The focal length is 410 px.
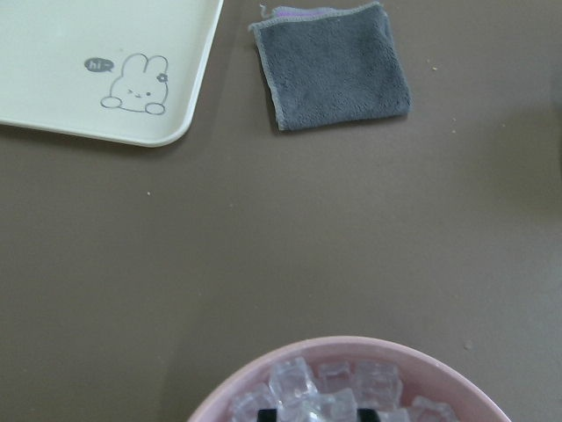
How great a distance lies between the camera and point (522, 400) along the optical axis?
294mm

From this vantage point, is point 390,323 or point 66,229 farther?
point 66,229

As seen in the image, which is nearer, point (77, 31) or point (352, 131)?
point (352, 131)

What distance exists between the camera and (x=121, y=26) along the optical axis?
40.3 centimetres

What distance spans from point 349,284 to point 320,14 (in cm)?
26.1

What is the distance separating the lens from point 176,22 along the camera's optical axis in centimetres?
40.4

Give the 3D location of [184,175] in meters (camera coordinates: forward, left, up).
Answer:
(0.352, 0.084, 0.030)

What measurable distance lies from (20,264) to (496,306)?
380 millimetres

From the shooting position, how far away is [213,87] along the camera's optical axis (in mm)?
381

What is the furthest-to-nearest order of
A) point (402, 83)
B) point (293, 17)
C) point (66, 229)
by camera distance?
point (293, 17), point (402, 83), point (66, 229)

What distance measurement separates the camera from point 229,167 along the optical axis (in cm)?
35.4

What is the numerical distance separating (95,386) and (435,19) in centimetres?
44.7

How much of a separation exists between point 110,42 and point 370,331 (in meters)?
0.36

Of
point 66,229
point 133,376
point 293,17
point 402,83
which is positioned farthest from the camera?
point 293,17

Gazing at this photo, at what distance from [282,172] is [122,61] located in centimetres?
19.2

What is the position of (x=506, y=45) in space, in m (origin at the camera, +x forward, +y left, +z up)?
(0.397, -0.220, 0.161)

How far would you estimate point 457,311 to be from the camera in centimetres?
31.5

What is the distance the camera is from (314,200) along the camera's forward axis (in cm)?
34.4

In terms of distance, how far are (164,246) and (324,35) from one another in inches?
9.68

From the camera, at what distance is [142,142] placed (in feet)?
1.15

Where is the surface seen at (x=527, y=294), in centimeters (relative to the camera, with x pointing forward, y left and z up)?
(31.9, -19.3, -6.6)

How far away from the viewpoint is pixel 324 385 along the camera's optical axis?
0.821 feet

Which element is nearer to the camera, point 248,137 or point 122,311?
point 122,311
